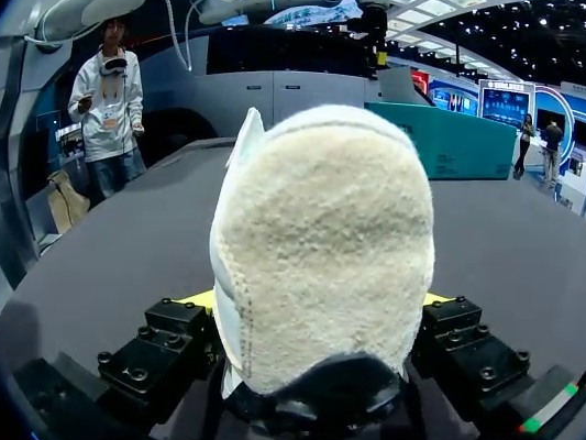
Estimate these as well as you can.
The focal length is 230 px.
The depth of the spot at pixel (126, 282) is 6.4 inches.
Judging by eye, the spot at pixel (470, 178) is 15.3 inches from the camera.
In this image, the spot at pixel (158, 167) is behind the spot at pixel (130, 190) by roughly 5.6 inches.
In camera coordinates, the spot at pixel (264, 77) has a depth of 83.9 inches.
As the crow flies, the spot at pixel (158, 167) to the spot at pixel (276, 42) is 94.5 inches.
The 3D distance between the spot at pixel (470, 178) and the spot at pixel (130, 190) comes to 27.3 inches.
